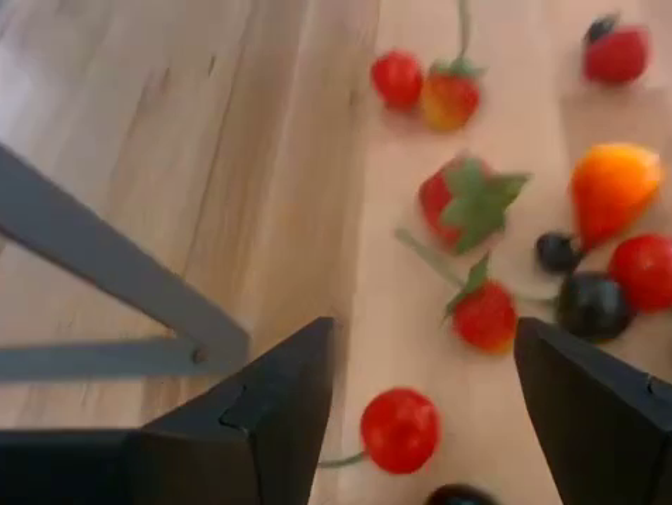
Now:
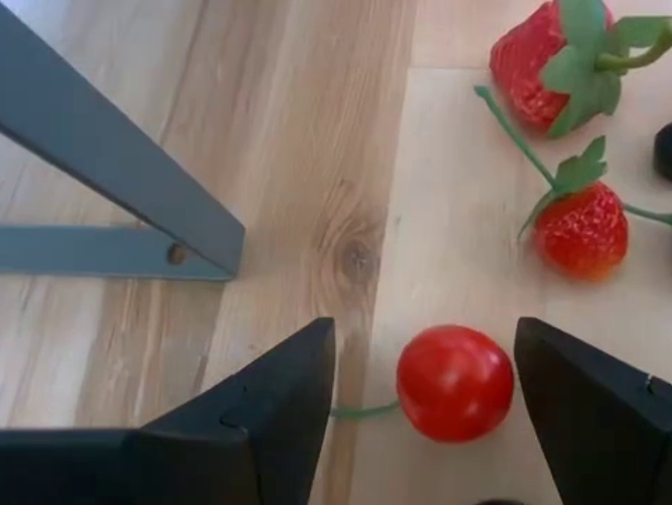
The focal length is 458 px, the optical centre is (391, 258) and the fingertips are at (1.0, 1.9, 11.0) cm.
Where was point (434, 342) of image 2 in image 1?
[386, 401]
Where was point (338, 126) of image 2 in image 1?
[314, 252]
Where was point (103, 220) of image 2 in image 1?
[141, 334]
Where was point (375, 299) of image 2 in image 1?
[345, 377]
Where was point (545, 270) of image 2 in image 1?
[464, 345]
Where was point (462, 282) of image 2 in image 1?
[406, 359]
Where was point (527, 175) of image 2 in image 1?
[445, 280]
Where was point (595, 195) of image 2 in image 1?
[488, 292]
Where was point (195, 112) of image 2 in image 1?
[208, 247]
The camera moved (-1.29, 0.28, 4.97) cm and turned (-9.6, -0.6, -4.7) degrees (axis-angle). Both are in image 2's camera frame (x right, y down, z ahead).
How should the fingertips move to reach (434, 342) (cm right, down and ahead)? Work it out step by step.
In image 1: (386, 401)
Lens distortion: small
Corrected for the turn = (386, 401) rotated by (9.6, 0.6, 4.7) degrees = (383, 320)
Parallax in x = 383 − 434 = -51 px
Pixels from centre = 383 − 391 = -8 px
Depth = (focal length × move right − pixels from centre × move ahead) ÷ parallax = (458 × (-1.29) − (-8) × 4.97) ÷ (-51) = (-590.82 − (-39.76)) ÷ (-51) = -551.06 ÷ (-51) = 10.8 cm
Right of the camera = (x − centre x) × depth ÷ focal length = (434 − 391) × 10.8 ÷ 458 = 1.0 cm
Down from the camera = (y − centre y) × depth ÷ focal length = (342 − 258) × 10.8 ÷ 458 = 2.0 cm
Offset = (right, down, depth) − fingertips = (1.0, 2.0, 10.8) − (1.0, 1.9, 11.0) = (0.0, 0.1, -0.2) cm
Is that point where the fingertips would close? yes
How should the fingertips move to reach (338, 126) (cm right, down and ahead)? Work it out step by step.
In image 1: (314, 252)
Lens distortion: small
Corrected for the turn = (314, 252) rotated by (9.6, 0.6, 4.7) degrees = (322, 168)
Parallax in y = 168 − 126 = 42 px
Pixels from centre = 168 − 258 = -90 px
Depth = (focal length × move down − pixels from centre × move ahead) ÷ parallax = (458 × 0.28 − (-90) × 4.97) ÷ 42 = (128.24 − (-447.3)) ÷ 42 = 575.54 ÷ 42 = 13.7 cm
Right of the camera = (x − centre x) × depth ÷ focal length = (338 − 391) × 13.7 ÷ 458 = -1.6 cm
Down from the camera = (y − centre y) × depth ÷ focal length = (126 − 258) × 13.7 ÷ 458 = -3.9 cm
Offset = (right, down, depth) − fingertips = (-1.6, -3.9, 13.7) − (1.0, 1.9, 11.0) = (-2.6, -5.8, 2.7) cm
Is that point where the fingertips would close? no
